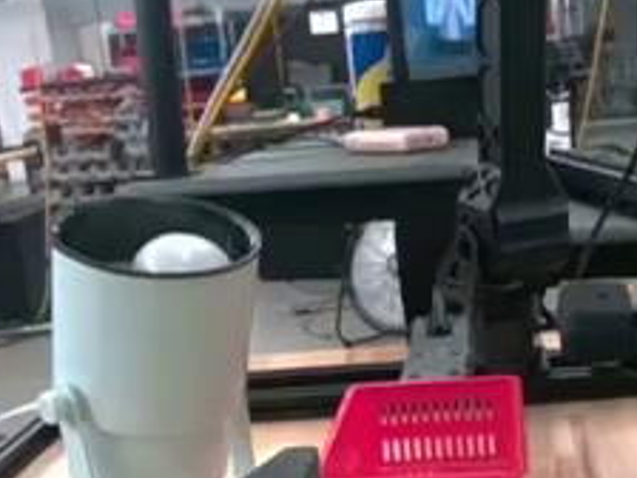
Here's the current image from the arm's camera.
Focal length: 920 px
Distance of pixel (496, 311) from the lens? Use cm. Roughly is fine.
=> 69 cm
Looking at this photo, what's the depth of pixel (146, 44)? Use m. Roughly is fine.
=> 1.17 m
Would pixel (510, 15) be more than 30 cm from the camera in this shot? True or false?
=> true
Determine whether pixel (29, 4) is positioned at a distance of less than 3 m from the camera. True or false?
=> false
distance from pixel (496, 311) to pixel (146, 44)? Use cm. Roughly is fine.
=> 66 cm
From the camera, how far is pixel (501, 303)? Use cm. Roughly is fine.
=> 68 cm
